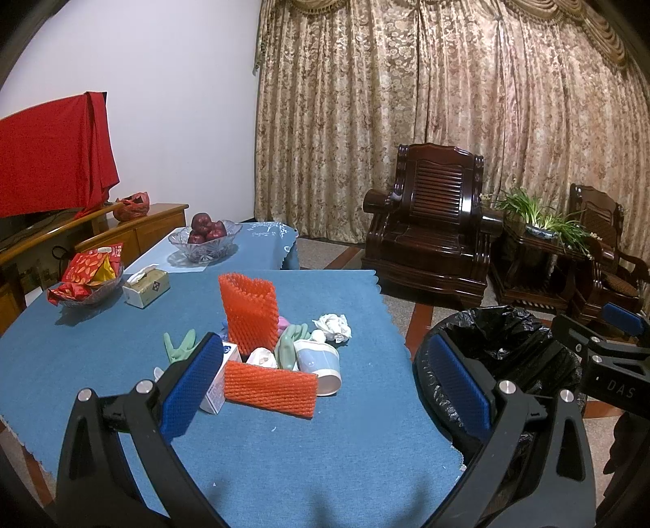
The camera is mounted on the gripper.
From the camera's point of view, is pixel 126,376 or the blue table near 284,447 farther away?
pixel 126,376
What's the z-distance of pixel 388,360 from the camera (cm)?
39.9 centimetres
Does pixel 237,366 lie beyond 15 centimetres of the camera? True or false?
true
For this photo, is pixel 301,351 or pixel 214,394 closer to the camera?
pixel 214,394
What's the camera's distance to pixel 330,262 (cm)?
201.7 centimetres
dist pixel 330,262 to the blue table near 284,447 (cm)?
178.7 centimetres
